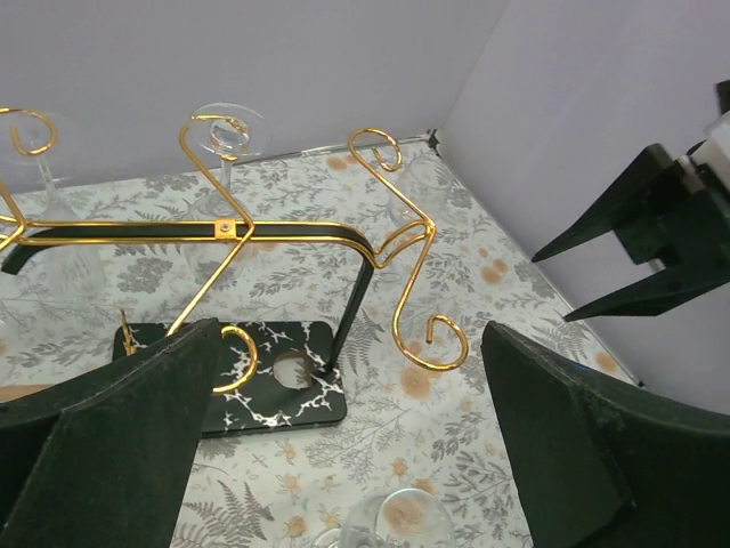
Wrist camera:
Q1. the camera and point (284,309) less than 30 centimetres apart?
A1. no

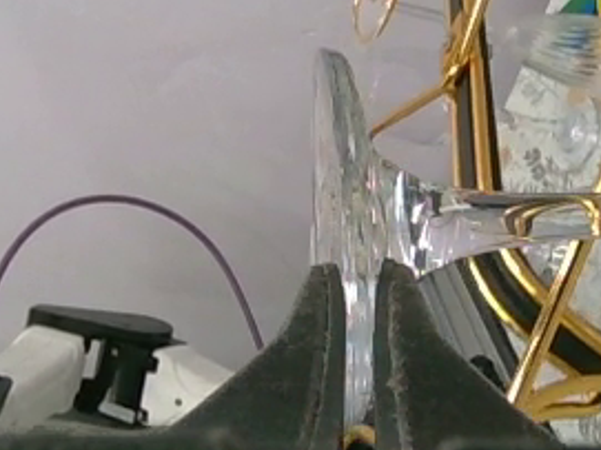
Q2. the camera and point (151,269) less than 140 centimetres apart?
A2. yes

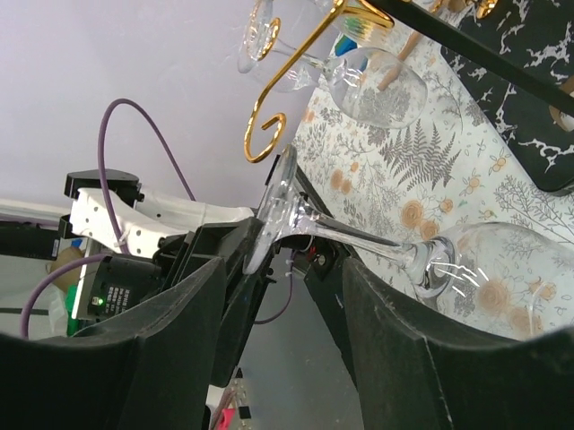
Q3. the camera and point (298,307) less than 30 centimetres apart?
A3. no

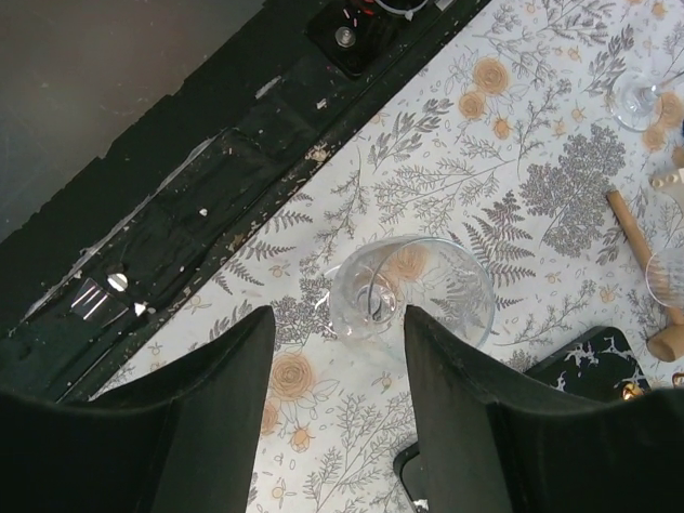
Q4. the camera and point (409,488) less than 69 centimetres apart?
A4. yes

